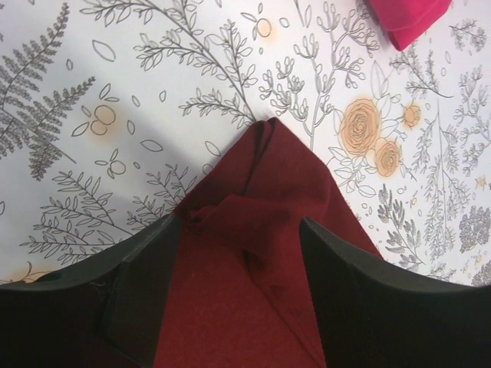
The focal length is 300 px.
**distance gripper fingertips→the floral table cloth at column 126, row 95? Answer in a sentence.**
I estimate 79 mm.

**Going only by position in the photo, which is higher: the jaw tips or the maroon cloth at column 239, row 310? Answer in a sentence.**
The jaw tips are higher in the photo.

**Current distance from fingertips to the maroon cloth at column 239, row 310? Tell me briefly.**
71 mm from the fingertips.

